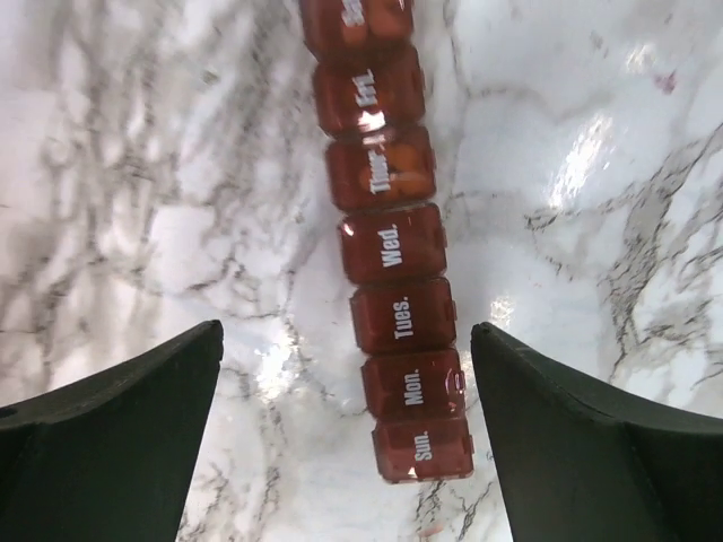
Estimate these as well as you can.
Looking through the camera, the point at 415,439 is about 18.0 cm away.
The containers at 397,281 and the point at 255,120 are 9.2 cm apart.
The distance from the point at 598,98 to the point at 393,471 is 17.1 cm.
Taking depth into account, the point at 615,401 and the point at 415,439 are 11.2 cm apart.
